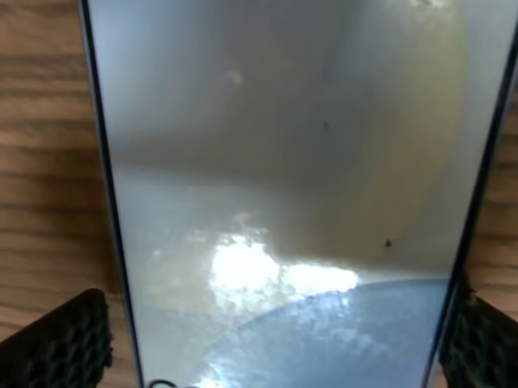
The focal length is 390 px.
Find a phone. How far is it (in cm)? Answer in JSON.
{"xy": [303, 75], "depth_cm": 7.4}
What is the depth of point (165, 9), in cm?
7.2
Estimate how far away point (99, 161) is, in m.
0.09
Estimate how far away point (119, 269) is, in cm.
9.8
